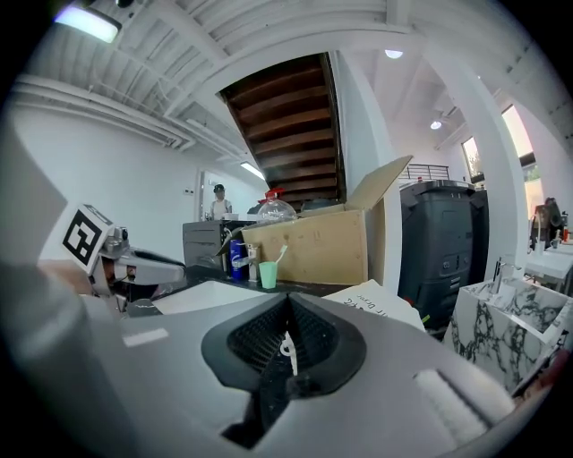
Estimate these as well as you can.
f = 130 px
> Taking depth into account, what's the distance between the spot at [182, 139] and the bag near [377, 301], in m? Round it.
Around 2.92 m.
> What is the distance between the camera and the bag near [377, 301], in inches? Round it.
I'd say 9 in.
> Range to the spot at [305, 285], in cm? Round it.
50 cm or so.
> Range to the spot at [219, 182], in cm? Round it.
Estimated at 289 cm.
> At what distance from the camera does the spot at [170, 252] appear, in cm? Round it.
Roughly 181 cm from the viewpoint.
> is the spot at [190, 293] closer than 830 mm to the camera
Yes
